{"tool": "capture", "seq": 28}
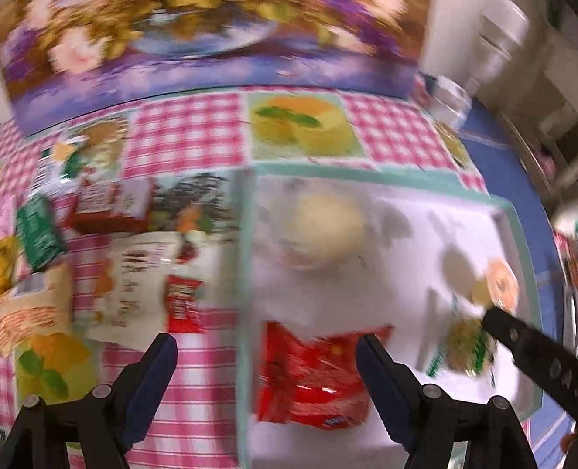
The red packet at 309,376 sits 5.3 inches from the camera.
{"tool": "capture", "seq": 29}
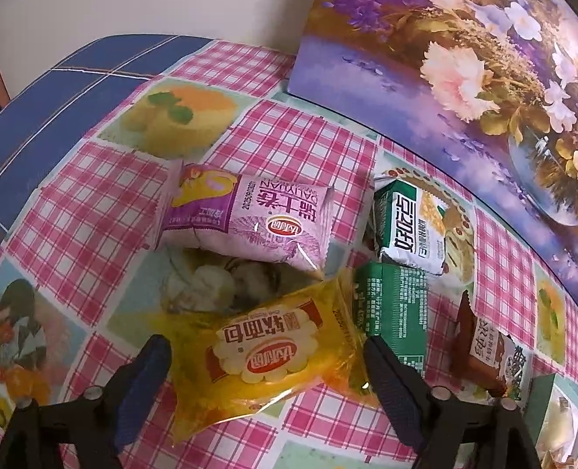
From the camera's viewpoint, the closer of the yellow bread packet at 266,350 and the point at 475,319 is the yellow bread packet at 266,350.
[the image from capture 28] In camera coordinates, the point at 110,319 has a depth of 5.9 inches.
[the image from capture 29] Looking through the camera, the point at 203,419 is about 3.8 inches away.
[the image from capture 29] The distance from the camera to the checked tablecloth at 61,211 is 6.0 inches.
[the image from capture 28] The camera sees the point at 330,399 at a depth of 5.1 inches.
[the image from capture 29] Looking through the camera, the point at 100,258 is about 5.7 inches away.
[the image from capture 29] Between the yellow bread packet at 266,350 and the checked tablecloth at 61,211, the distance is 7.4 inches.
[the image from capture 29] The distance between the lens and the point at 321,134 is 9.3 inches.
